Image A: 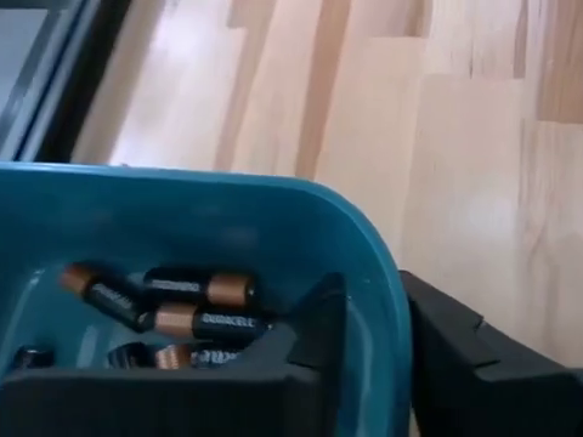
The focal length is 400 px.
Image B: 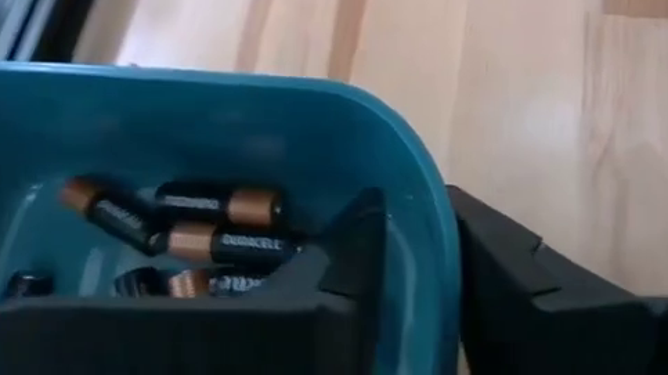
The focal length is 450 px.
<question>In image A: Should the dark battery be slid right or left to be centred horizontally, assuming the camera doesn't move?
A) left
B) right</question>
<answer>B</answer>
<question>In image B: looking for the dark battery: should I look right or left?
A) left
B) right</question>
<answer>A</answer>
